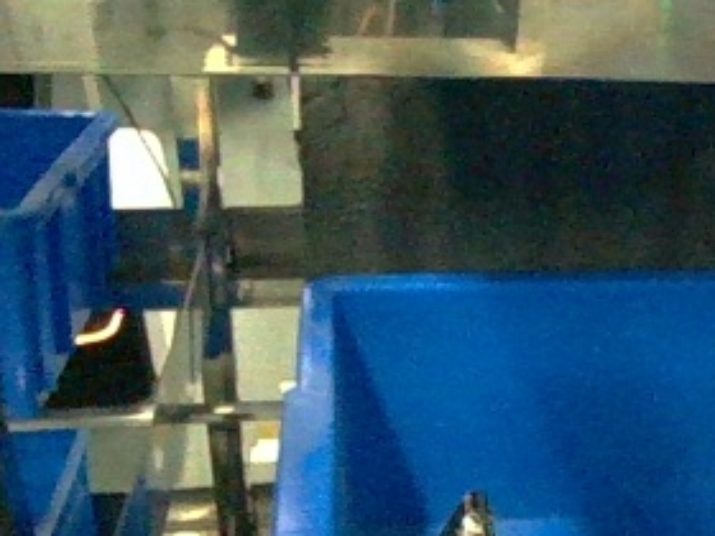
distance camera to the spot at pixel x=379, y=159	56 centimetres.
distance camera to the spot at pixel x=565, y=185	56 centimetres.
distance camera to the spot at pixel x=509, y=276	57 centimetres.
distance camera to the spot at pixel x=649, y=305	57 centimetres.
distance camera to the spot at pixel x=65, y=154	88 centimetres.
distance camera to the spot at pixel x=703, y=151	55 centimetres.
